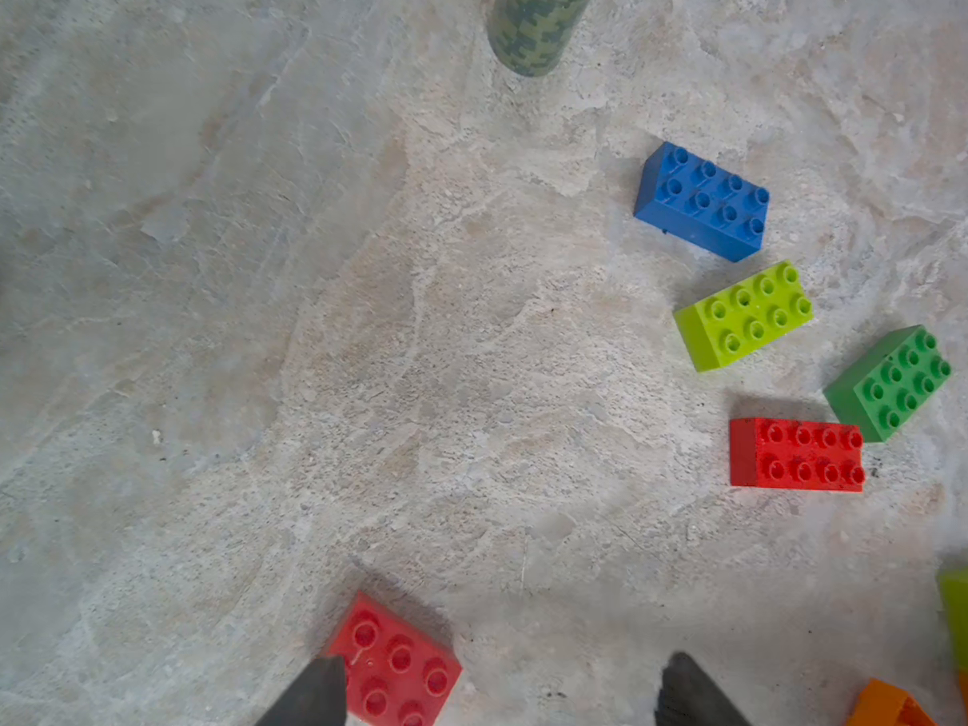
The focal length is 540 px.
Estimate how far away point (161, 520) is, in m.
0.20
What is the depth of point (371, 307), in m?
0.23
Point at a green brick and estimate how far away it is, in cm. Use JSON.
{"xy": [750, 313], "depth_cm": 26.0}
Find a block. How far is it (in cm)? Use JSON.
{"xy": [788, 453], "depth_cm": 25.5}
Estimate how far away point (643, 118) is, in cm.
28.1
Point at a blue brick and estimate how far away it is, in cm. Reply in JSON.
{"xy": [697, 200], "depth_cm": 25.5}
